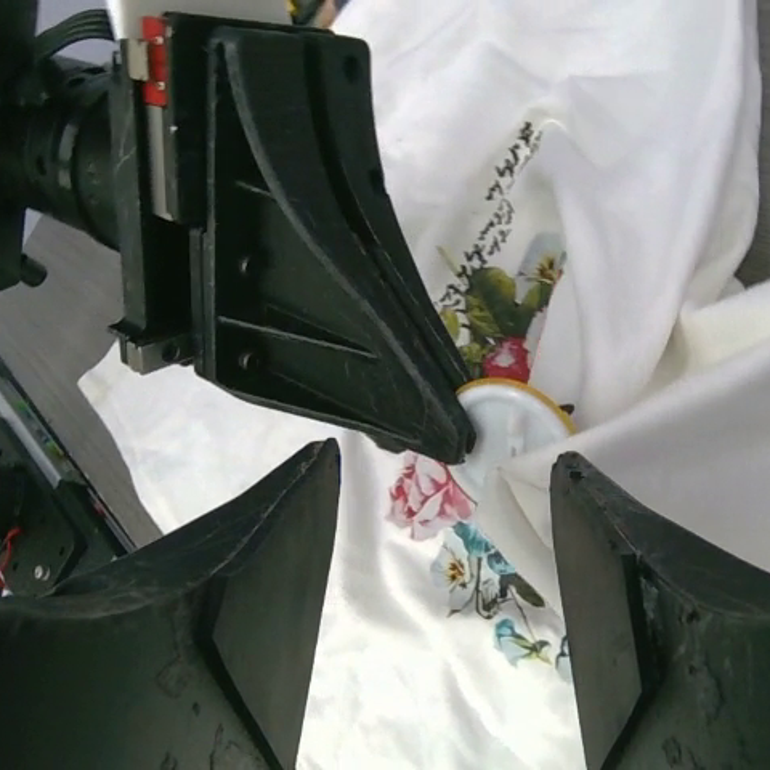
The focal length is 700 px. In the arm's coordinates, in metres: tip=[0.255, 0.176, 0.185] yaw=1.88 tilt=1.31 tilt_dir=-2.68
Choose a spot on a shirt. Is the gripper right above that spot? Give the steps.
Shirt: pixel (669, 193)
Spot straight below the gripper: (528, 506)
Offset right in the picture ~ 0.035 m
Offset up in the picture ~ 0.142 m
Picture right, in the arm's axes = (cos(yaw), sin(yaw)) = (cos(1.88), sin(1.88)) = (-0.304, 0.953)
Picture up, in the arm's axes = (-sin(yaw), cos(yaw)) = (-0.953, -0.304)
Move = offset right * picture right + offset up * picture up = 0.035 * (-0.304, 0.953) + 0.142 * (-0.953, -0.304) = (-0.146, -0.010) m
Target = tip + move = (0.255, 0.176) + (-0.146, -0.010) = (0.109, 0.166) m
Length of the move = sqrt((-0.146)**2 + (-0.010)**2) = 0.146 m
Lined up (within 0.02 m)? 0.146 >= 0.02, so no
